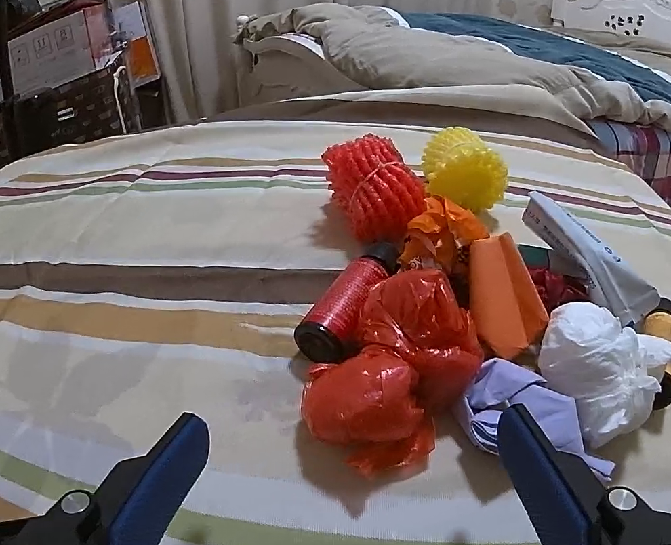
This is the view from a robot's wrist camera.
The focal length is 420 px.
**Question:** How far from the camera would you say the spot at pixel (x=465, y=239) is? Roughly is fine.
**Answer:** 19 cm.

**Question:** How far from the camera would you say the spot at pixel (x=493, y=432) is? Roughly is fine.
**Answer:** 13 cm.

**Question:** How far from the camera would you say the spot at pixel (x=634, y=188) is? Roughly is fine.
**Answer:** 32 cm.

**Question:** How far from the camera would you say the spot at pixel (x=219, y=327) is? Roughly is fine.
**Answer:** 19 cm.

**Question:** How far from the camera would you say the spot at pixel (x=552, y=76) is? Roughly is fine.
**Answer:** 51 cm.

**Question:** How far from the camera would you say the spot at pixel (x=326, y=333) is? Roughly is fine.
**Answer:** 16 cm.

